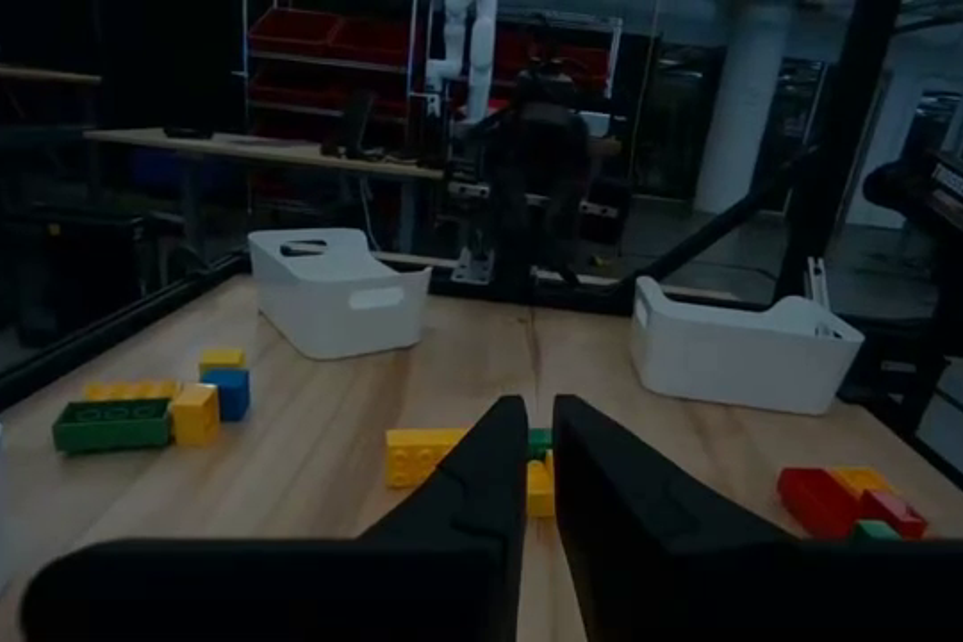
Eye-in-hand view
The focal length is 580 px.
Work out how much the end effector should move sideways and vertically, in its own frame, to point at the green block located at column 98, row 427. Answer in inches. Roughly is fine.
Shift 10 in left and 5 in down.
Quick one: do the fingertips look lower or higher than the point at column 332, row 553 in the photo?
In the photo, the fingertips appear higher than the point at column 332, row 553.
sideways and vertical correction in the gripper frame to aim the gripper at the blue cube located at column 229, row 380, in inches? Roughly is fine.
To line the gripper up with the blue cube located at column 229, row 380 in its own frame, it should move 8 in left and 5 in down.
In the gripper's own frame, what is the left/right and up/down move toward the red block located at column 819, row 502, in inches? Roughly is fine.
Move the gripper 8 in right and 7 in down.
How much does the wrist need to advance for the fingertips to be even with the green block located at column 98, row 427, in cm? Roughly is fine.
Roughly 23 cm.
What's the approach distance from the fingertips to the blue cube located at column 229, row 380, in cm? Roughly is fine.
29 cm from the fingertips.
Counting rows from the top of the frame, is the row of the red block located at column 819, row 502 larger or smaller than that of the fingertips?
The row number is larger for the red block located at column 819, row 502.
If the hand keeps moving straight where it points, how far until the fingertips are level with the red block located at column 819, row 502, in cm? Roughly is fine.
It's 22 cm.
